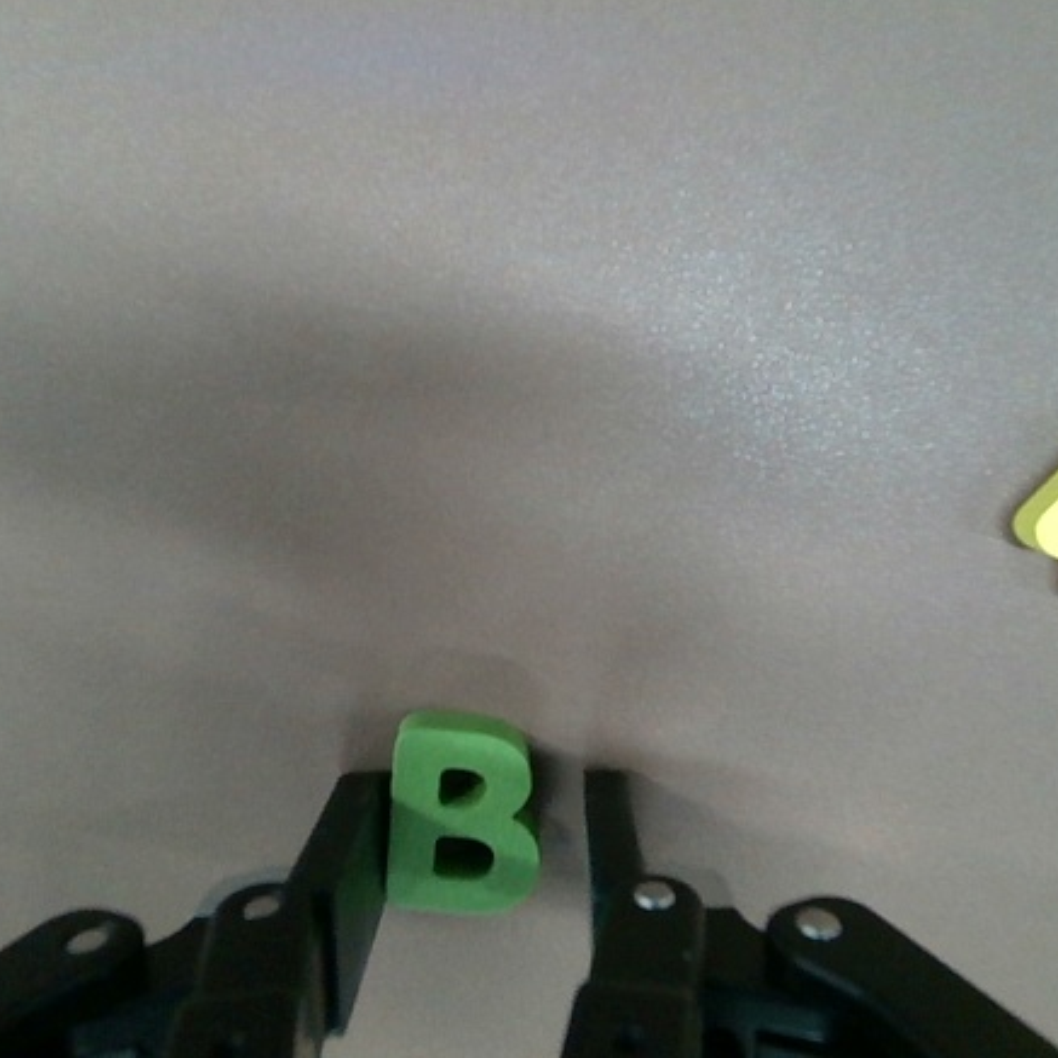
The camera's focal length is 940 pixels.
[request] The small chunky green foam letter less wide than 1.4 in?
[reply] Yes
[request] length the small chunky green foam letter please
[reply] 1.3 in
